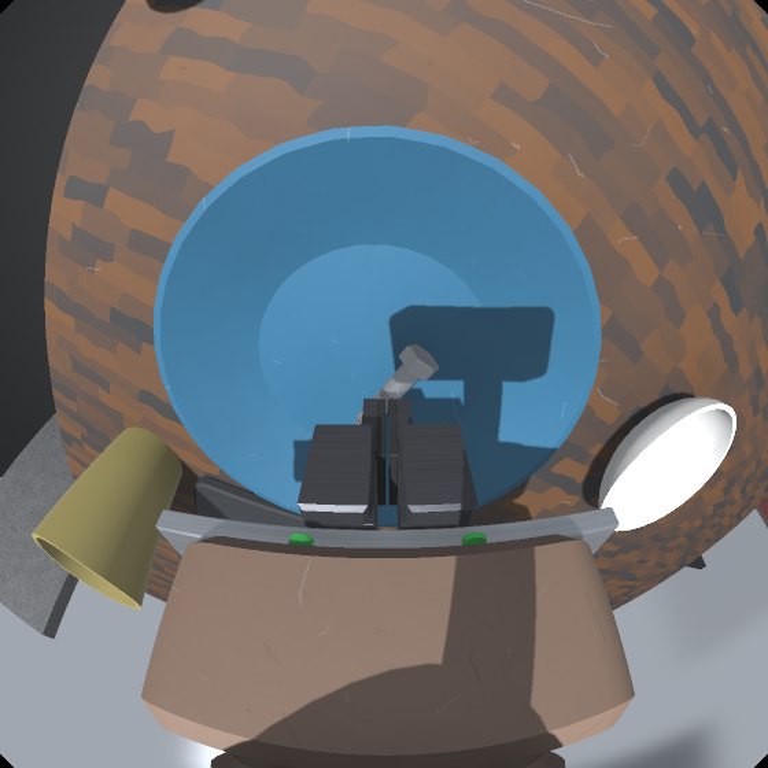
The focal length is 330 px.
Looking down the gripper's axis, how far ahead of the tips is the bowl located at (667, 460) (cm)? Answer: 2 cm ahead.
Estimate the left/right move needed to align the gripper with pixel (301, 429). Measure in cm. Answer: Roughly 4 cm left for pixel (301, 429).
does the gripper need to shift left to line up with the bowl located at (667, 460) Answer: no
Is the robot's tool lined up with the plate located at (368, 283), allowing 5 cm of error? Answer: yes
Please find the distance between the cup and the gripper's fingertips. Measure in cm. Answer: My estimate: 13 cm.
